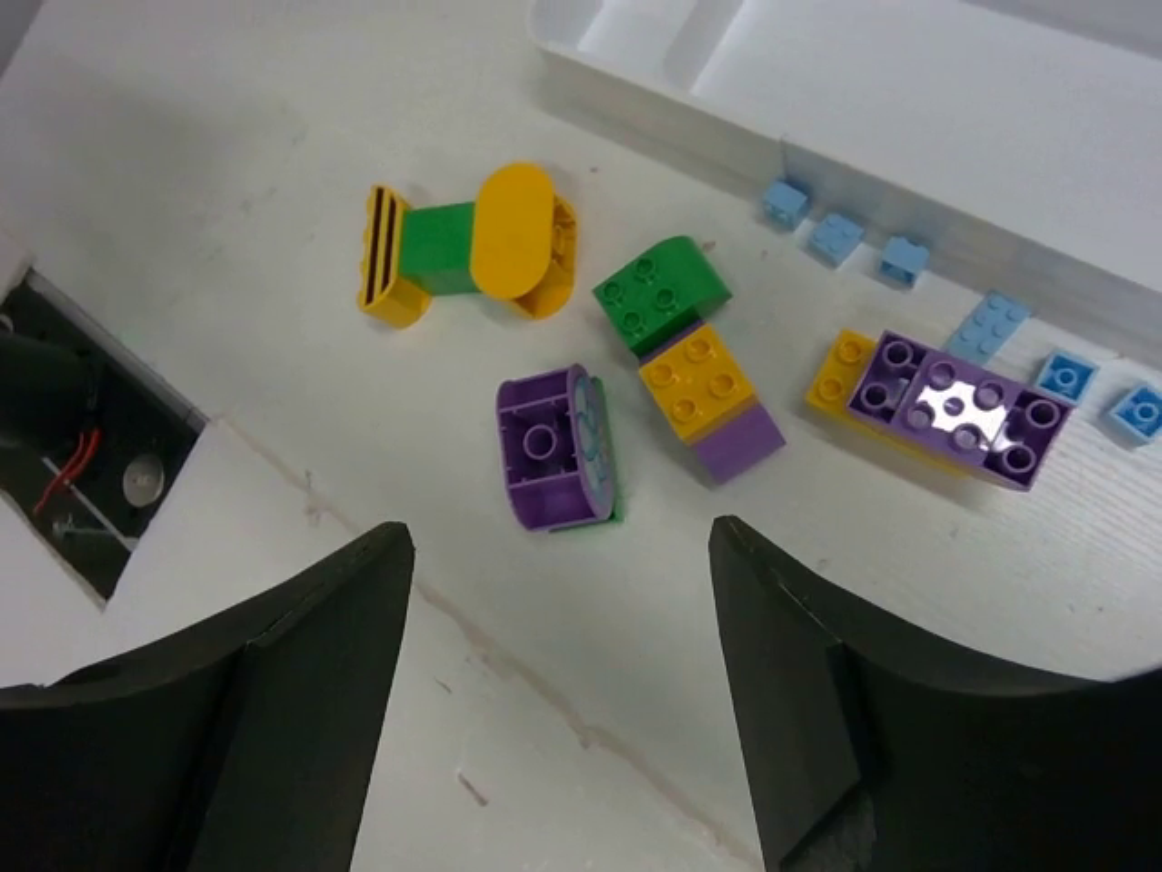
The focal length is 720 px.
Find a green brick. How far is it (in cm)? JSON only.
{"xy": [672, 289], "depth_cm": 28.4}
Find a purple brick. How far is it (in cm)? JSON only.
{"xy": [977, 418], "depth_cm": 23.4}
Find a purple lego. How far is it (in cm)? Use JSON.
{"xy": [551, 416], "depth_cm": 28.1}
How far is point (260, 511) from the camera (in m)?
0.372
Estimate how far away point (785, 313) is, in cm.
30.0
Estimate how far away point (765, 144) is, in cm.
27.7
